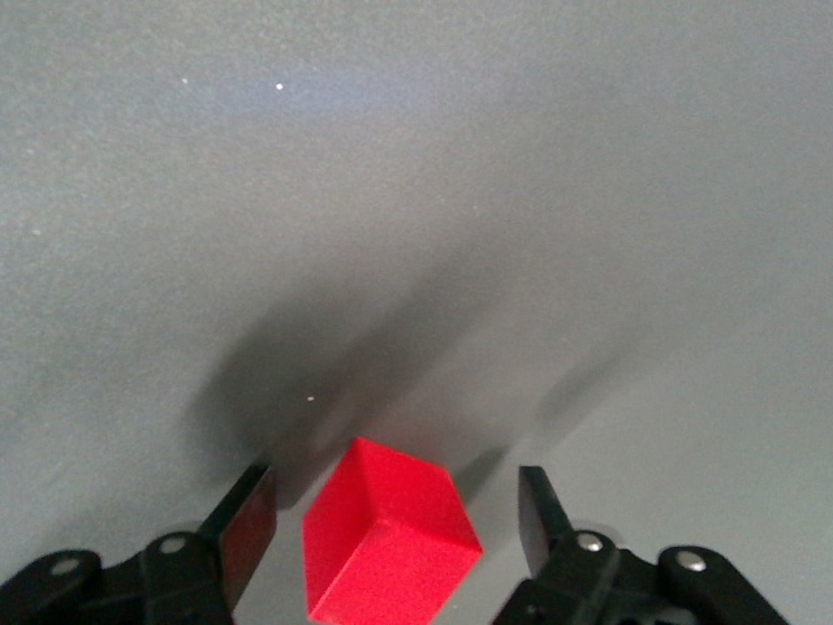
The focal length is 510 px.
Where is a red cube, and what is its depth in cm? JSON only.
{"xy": [392, 546], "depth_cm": 12.1}
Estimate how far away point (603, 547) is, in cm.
10.6
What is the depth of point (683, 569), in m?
0.097
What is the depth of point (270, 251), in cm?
12.5
